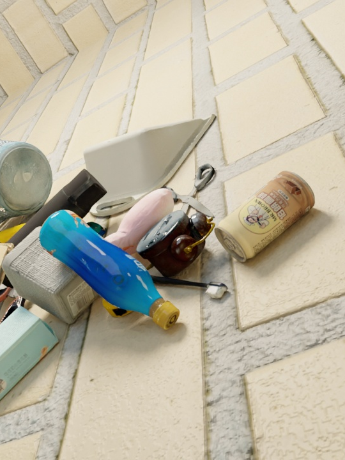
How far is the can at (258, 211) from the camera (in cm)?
71.7
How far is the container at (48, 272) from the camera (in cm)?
85.5
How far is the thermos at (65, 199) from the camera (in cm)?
102.3
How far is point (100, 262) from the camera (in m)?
0.715
